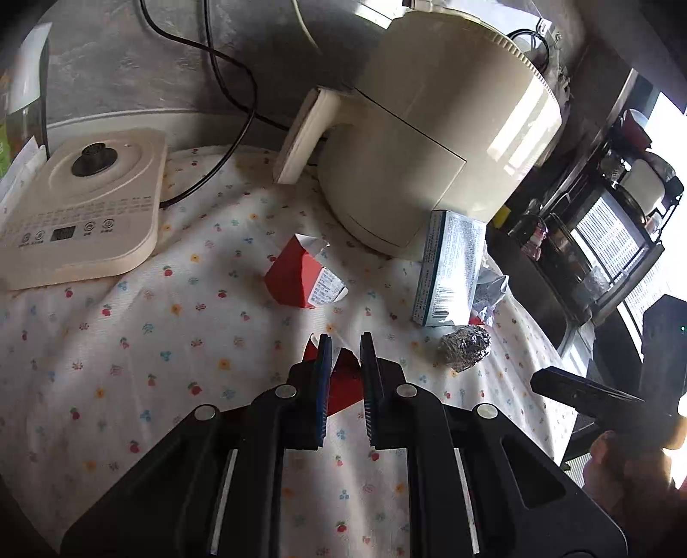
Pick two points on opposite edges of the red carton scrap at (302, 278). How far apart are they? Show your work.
Physical size ≈ 5.0 cm
Edge pixels: (288, 242), (314, 307)
Apparent size = √((314 - 288)² + (307 - 242)²) = 70 px
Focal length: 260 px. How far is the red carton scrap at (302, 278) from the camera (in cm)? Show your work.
Distance = focal length · physical size / apparent size = 260 · 5.0 / 70 = 18.6 cm
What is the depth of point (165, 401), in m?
0.11
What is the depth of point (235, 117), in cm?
29.0
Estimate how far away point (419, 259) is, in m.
0.29
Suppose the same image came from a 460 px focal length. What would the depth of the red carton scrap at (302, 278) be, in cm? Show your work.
Distance = focal length · physical size / apparent size = 460 · 5.0 / 70 = 32.9 cm
